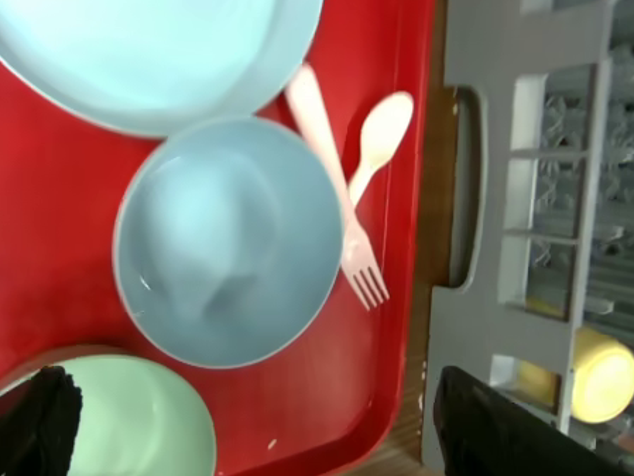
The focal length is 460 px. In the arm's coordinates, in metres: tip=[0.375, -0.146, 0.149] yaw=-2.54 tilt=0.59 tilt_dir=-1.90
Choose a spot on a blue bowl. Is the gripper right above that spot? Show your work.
Blue bowl: pixel (228, 242)
Going straight down, the gripper lands at: (125, 276)
Gap right in the image ≈ 0.065 m
Gap up in the image ≈ 0.006 m
Image right, in the arm's axes = (cos(yaw), sin(yaw)) = (cos(-2.54), sin(-2.54)) = (-0.824, -0.566)
Image up, in the arm's axes = (-sin(yaw), cos(yaw)) = (0.566, -0.824)
Move = gap right × image right + gap up × image up = 0.065 × (-0.824, -0.566) + 0.006 × (0.566, -0.824) = (-0.050, -0.042) m
Target = tip + move = (0.375, -0.146) + (-0.050, -0.042) = (0.325, -0.188) m
Length of the move = √((-0.050)² + (-0.042)²) = 0.065 m
Lined up (within 0.02 m)? 0.065 ≥ 0.02, so no
